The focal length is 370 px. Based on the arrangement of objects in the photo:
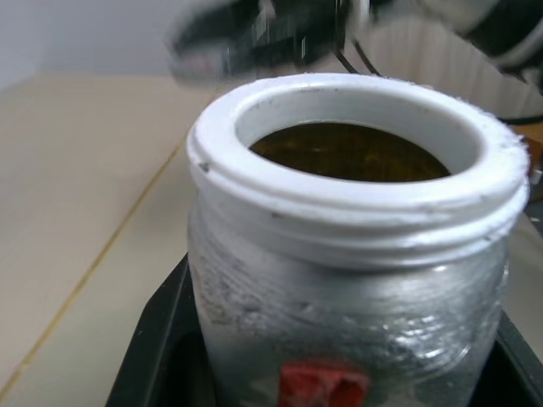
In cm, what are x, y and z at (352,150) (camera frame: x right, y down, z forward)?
(1.6, -1.0, 7.1)

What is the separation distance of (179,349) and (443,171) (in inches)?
2.13

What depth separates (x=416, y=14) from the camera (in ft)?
0.883

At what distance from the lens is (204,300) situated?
60mm

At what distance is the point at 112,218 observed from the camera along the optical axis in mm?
358

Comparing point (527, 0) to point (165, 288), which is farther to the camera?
point (527, 0)

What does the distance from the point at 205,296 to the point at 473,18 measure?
286 mm

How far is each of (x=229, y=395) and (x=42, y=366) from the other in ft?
0.776

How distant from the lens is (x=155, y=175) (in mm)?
419

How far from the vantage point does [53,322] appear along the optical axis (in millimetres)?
262

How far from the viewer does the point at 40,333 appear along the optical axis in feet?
0.837

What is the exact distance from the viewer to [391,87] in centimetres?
6.4

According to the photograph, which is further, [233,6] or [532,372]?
[233,6]

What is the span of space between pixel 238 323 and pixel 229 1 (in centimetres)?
20.3

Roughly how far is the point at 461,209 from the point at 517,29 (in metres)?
0.274

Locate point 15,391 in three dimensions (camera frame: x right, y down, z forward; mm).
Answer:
(-159, 117, 222)

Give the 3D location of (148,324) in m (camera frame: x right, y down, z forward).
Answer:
(-0.021, 0.021, 0.062)

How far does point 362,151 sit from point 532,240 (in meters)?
0.335

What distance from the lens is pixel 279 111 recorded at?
2.54 inches

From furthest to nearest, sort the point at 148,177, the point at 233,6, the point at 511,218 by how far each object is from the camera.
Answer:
the point at 148,177 → the point at 233,6 → the point at 511,218

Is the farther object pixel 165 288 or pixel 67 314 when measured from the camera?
pixel 67 314

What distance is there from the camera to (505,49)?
265mm

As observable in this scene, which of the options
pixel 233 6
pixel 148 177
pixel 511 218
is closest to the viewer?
pixel 511 218
